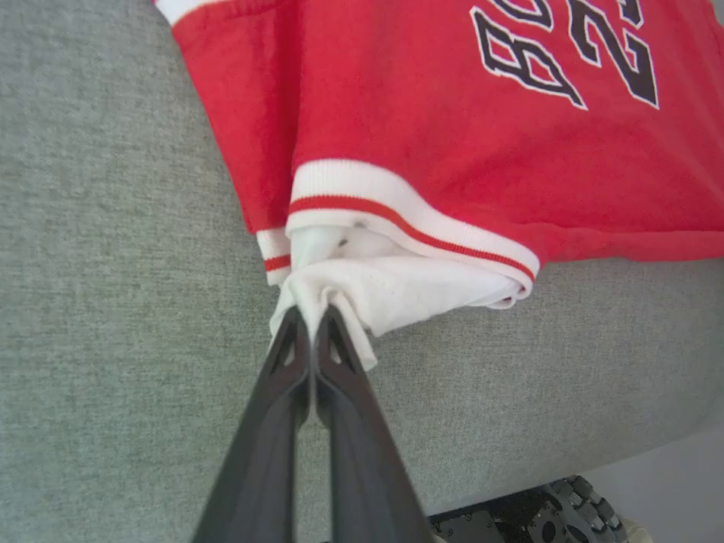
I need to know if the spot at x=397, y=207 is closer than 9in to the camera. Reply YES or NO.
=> YES
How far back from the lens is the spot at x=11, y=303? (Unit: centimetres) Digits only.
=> 9.1
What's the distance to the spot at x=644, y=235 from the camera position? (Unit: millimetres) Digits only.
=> 209
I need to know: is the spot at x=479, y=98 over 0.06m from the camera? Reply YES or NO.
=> YES
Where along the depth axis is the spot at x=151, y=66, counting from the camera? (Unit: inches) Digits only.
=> 4.1
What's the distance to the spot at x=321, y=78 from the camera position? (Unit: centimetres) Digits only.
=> 11.3
